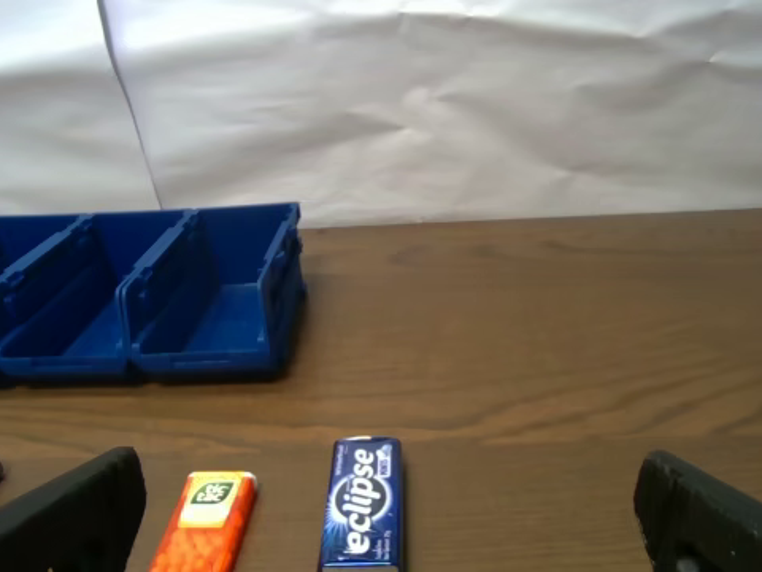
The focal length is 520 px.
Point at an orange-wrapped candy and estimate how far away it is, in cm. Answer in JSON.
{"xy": [203, 533], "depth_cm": 25.8}
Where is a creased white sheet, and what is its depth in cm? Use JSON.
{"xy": [384, 110], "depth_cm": 53.5}
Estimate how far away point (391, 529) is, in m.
0.244
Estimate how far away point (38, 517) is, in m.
0.070
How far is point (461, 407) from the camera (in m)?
0.349
